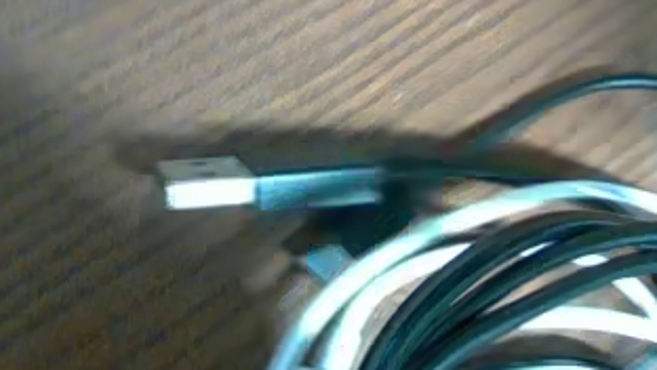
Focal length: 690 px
What's the z-distance of the USB plug located at (211,183) from the camera (centimeters)? A rough figure will do. Return JSON.
Answer: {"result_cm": 11}
How far from the camera would you say the surface at (321,305) is (centimeters)? A rough figure will do. Return JSON.
Answer: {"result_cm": 11}
Give me the range from the camera to the surface at (241,356). (in centimeters) A rough figure will do. Return JSON.
Answer: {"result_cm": 11}
Is the surface at (9,78) nearer than 5 cm to the camera or not? Return JSON.
Answer: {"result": false}
How far are the USB plug located at (211,183) and the surface at (321,305) from each other (centimeters)? A rough figure will do. Return JSON.
Answer: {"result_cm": 3}
What depth does the camera see the surface at (417,324) at (centimeters)? A rough figure will do. Return JSON.
Answer: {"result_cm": 11}
Calculate the distance from the surface at (241,356) to the surface at (417,324). (in centimeters) A rough figure will do. Return JSON.
Answer: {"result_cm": 3}
